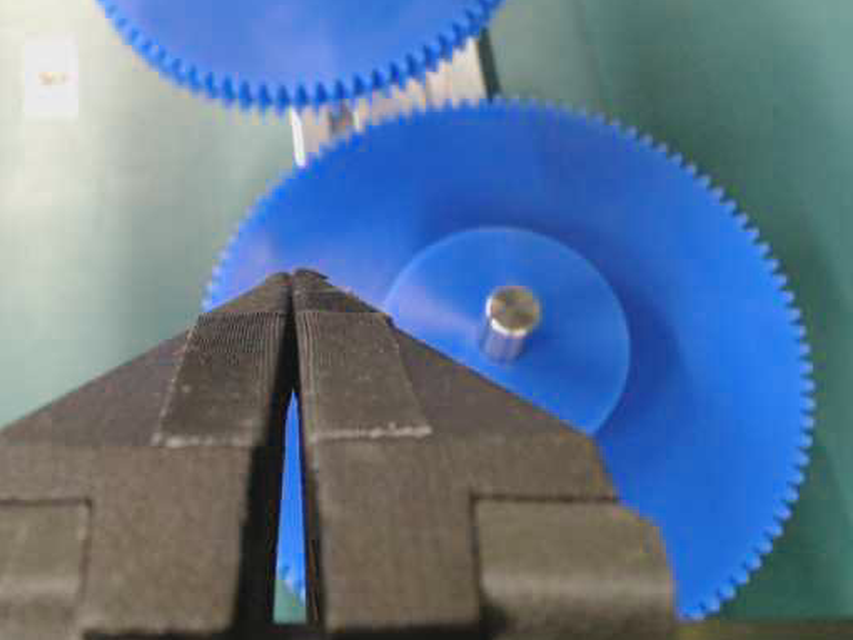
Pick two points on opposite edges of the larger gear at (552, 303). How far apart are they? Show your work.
Actual span ≈ 14.5 cm
Edge pixels: (317, 154), (804, 464)
Span in pixels = sqrt((804 - 317)^2 + (464 - 154)^2) = 577 px
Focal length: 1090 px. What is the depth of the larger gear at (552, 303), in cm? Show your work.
Distance from the camera = focal length * actual span / span in pixels = 1090 * 14.5 / 577 = 27.4 cm
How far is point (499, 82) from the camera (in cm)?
36.7
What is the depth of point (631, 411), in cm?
26.4
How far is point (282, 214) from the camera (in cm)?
28.9
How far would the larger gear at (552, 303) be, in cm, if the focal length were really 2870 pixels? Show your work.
Distance from the camera = focal length * actual span / span in pixels = 2870 * 14.5 / 577 = 72.1 cm
